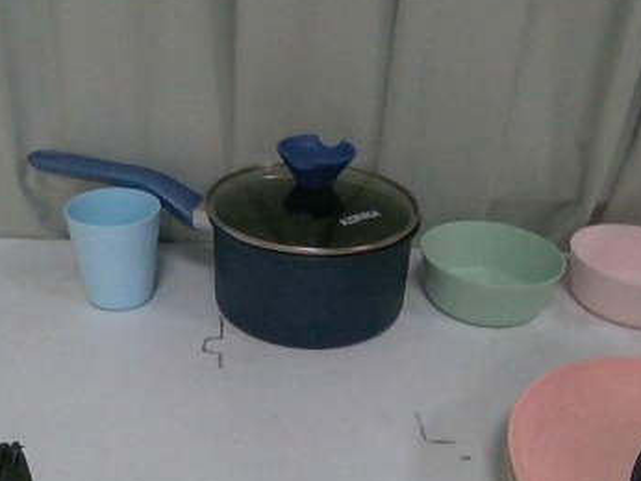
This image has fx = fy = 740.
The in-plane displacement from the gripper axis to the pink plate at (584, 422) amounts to 8 inches to the right and 10 inches down.
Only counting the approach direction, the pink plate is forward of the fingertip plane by 12 inches.
